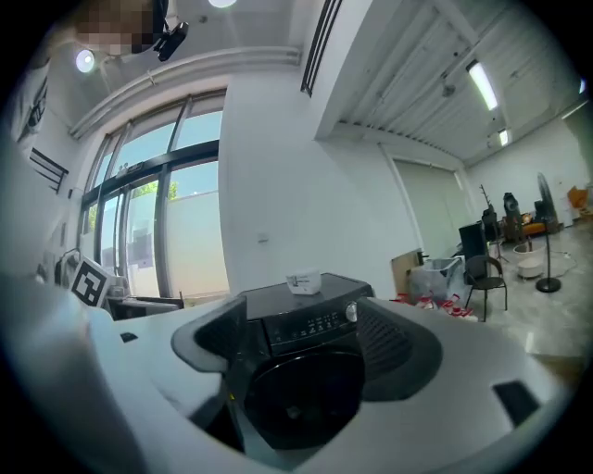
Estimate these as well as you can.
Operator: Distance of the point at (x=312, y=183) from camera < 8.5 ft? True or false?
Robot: True.
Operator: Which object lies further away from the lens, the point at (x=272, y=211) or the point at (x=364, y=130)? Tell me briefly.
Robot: I think the point at (x=364, y=130).
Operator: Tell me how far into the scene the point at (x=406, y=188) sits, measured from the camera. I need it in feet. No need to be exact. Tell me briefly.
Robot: The camera is 7 ft from the point at (x=406, y=188).
